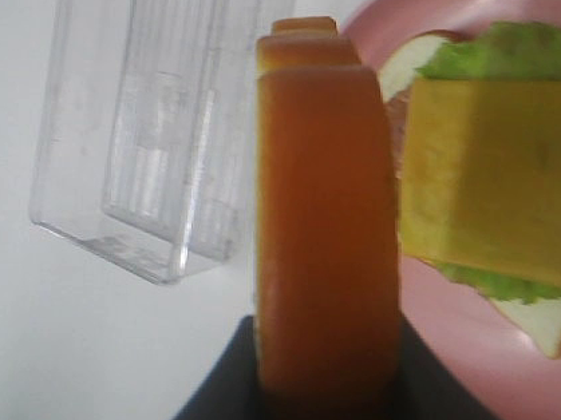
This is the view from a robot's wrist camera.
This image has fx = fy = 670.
The surface at (101, 96) is at a depth of 46.6 cm.
The actual distance between the surface at (101, 96) and the surface at (225, 277) is close to 16.0 cm.
In this image, the surface at (101, 114) is behind the surface at (482, 230) by roughly 19.7 cm.
Of the two, the surface at (481, 12) and the surface at (186, 141), the farther is the surface at (186, 141).
Along the camera's viewing axis, the surface at (58, 151) is 44.5 cm out.
The estimated depth of the surface at (225, 277) from the camera is 40.8 cm.
